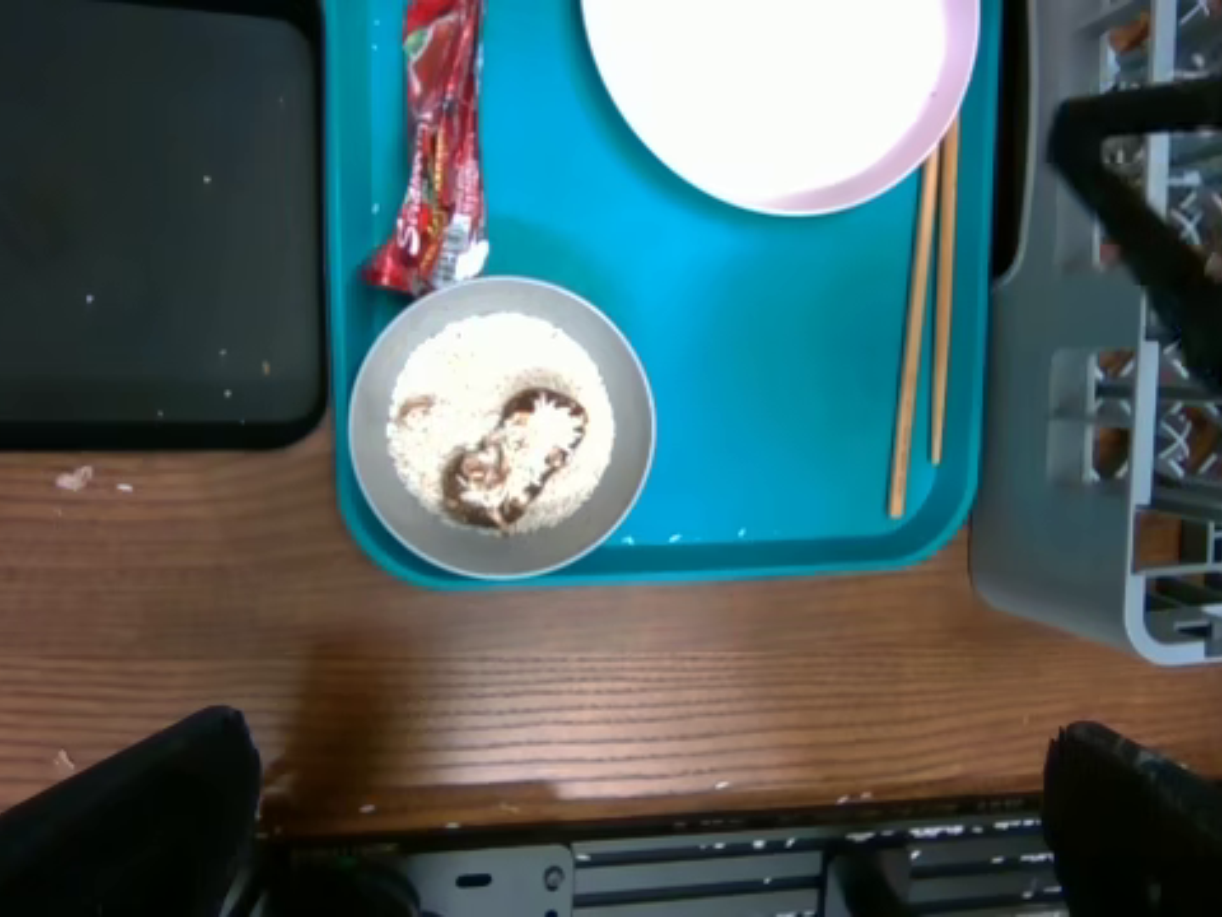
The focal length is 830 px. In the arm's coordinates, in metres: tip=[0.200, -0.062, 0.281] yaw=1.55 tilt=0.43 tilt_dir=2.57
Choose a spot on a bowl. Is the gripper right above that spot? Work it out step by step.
Bowl: pixel (502, 426)
Going straight down, the gripper lands at: (508, 486)
Gap right in the image ~ -0.003 m
Gap up in the image ~ 0.025 m
Image right, in the arm's axes = (cos(yaw), sin(yaw)) = (cos(1.55), sin(1.55)) = (0.021, 1.000)
Image up, in the arm's axes = (-sin(yaw), cos(yaw)) = (-1.000, 0.021)
Move = gap right * image right + gap up * image up = -0.003 * (0.021, 1.000) + 0.025 * (-1.000, 0.021) = (-0.025, -0.002) m
New position = tip + move = (0.200, -0.062) + (-0.025, -0.002) = (0.175, -0.064) m
Distance to move = sqrt((-0.025)**2 + (-0.002)**2) = 0.025 m
Lined up (within 0.02 m)? 0.025 >= 0.02, so no
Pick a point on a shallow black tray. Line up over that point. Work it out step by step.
Shallow black tray: pixel (80, 217)
Going straight down, the gripper lands at: (508, 486)
Gap right in the image ~ -0.167 m
Gap up in the image ~ 0.108 m
Image right, in the arm's axes = (cos(yaw), sin(yaw)) = (cos(1.55), sin(1.55)) = (0.021, 1.000)
Image up, in the arm's axes = (-sin(yaw), cos(yaw)) = (-1.000, 0.021)
Move = gap right * image right + gap up * image up = -0.167 * (0.021, 1.000) + 0.108 * (-1.000, 0.021) = (-0.112, -0.165) m
New position = tip + move = (0.200, -0.062) + (-0.112, -0.165) = (0.088, -0.227) m
Distance to move = sqrt((-0.112)**2 + (-0.165)**2) = 0.199 m
Already lined up (within 0.02 m)? 0.199 >= 0.02, so no
